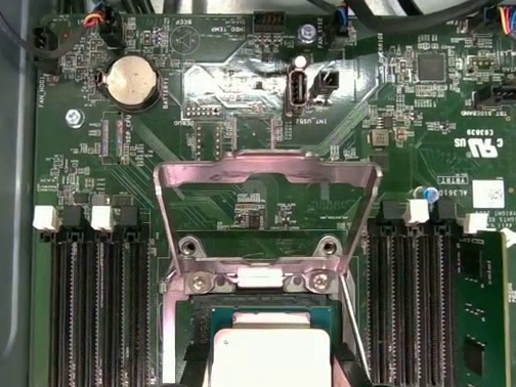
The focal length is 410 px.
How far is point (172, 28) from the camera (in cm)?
16.8
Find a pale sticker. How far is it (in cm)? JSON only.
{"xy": [488, 196], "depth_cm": 16.6}
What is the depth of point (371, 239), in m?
0.162
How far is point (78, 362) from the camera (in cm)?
15.7
